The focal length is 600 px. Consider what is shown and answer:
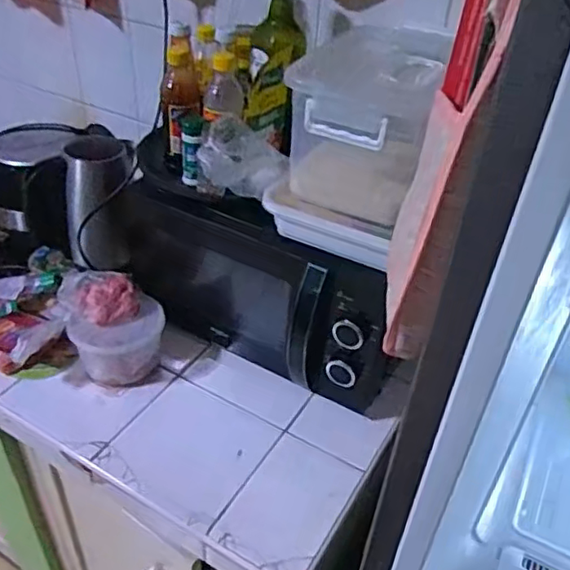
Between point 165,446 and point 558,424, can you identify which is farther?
point 165,446

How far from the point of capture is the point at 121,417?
90.8cm

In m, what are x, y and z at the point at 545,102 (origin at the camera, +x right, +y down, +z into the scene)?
(0.104, -0.073, 0.249)

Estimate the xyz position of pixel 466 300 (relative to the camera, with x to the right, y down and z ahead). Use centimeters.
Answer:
(9.2, 0.8, 31.3)

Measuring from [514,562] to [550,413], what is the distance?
195 mm

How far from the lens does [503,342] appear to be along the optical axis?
31.6 cm

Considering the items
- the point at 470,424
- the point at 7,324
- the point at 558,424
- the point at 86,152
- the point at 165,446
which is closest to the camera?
the point at 470,424

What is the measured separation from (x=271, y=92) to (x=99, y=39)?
546 mm

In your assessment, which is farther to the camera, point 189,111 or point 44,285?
point 44,285

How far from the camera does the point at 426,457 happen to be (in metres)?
0.385

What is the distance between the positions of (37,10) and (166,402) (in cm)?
85.7

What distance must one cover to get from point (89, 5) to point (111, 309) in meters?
0.627

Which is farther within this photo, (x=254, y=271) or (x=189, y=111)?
(x=254, y=271)

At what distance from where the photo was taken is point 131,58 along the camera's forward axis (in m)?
1.214

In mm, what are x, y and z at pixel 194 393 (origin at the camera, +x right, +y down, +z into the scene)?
(-146, 174, 961)

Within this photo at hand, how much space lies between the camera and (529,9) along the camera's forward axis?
237mm

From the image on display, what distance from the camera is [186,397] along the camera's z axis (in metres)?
0.950

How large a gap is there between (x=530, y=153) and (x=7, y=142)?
1.270 meters

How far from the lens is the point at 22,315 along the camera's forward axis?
38.04 inches

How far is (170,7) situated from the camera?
3.412 feet

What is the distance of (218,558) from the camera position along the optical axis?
766 millimetres

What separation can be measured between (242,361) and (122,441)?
0.246 m

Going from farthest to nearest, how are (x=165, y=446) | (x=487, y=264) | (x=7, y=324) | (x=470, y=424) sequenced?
1. (x=7, y=324)
2. (x=165, y=446)
3. (x=470, y=424)
4. (x=487, y=264)
